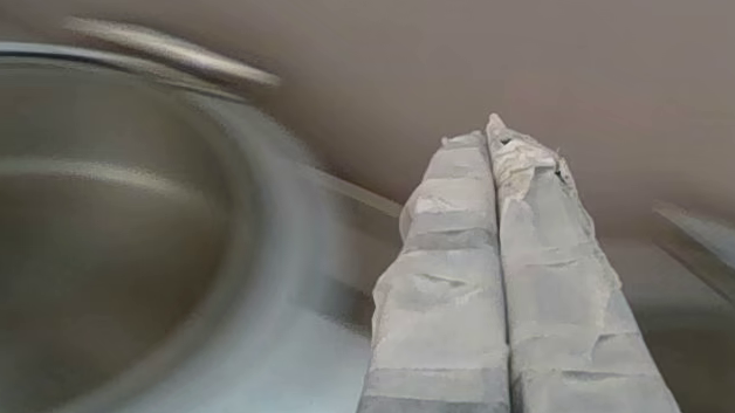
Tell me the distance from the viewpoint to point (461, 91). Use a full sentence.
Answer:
Point (461, 91) sits 48.9 centimeters from the camera.
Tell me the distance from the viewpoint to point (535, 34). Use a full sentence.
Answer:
Point (535, 34) sits 44.3 centimeters from the camera.
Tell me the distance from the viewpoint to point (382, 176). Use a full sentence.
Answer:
Point (382, 176) sits 55.1 centimeters from the camera.
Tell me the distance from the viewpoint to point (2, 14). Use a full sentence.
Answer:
Point (2, 14) sits 63.2 centimeters from the camera.
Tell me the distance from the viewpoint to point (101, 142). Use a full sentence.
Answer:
Point (101, 142) sits 49.8 centimeters from the camera.
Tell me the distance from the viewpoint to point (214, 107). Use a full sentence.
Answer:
Point (214, 107) sits 48.2 centimeters from the camera.
